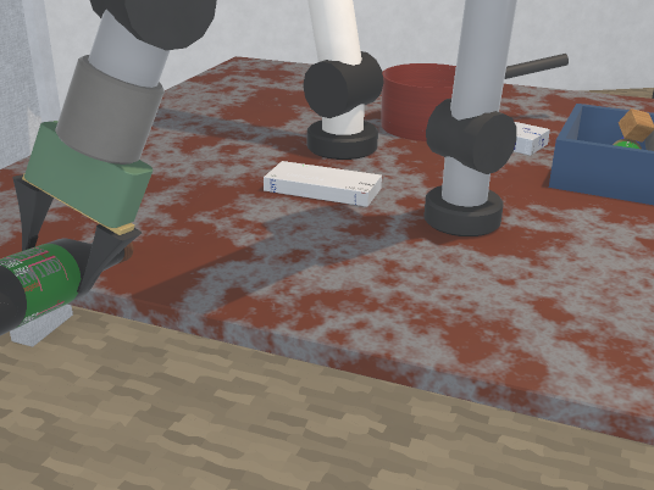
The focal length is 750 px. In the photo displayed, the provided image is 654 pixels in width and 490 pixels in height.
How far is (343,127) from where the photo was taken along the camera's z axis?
3.984ft

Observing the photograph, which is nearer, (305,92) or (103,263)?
(103,263)

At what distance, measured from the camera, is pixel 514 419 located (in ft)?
5.406

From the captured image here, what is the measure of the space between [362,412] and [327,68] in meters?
0.815

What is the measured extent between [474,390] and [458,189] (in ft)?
1.069

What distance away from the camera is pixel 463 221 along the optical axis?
37.92 inches

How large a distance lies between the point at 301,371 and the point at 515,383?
1.120 meters

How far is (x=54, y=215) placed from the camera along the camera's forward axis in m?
1.019

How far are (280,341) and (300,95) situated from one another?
86.2 cm

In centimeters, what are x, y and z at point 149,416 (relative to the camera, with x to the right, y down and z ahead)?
(-38.6, 37.2, 163.8)

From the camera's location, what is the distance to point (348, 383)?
5.745 ft

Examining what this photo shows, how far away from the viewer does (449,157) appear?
96.3 centimetres

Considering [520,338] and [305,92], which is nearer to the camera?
[520,338]

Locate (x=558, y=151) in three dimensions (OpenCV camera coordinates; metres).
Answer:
(0.335, -0.135, 1.097)

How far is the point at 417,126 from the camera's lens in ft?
4.235

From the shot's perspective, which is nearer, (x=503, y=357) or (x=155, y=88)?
(x=155, y=88)

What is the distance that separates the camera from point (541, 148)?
1.272m
